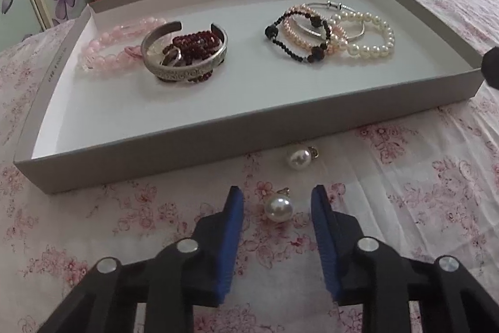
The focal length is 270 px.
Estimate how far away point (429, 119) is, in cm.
16.7
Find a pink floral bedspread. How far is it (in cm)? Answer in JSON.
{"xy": [481, 179], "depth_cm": 13.6}
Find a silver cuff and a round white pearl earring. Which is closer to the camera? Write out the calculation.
Silver cuff: pixel (169, 73), depth ~ 16.9 cm
Round white pearl earring: pixel (277, 205), depth ~ 11.8 cm
Comparison: 11.8 < 16.9
Closer to the camera: round white pearl earring
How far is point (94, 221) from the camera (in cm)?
11.5
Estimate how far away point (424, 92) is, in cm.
14.8
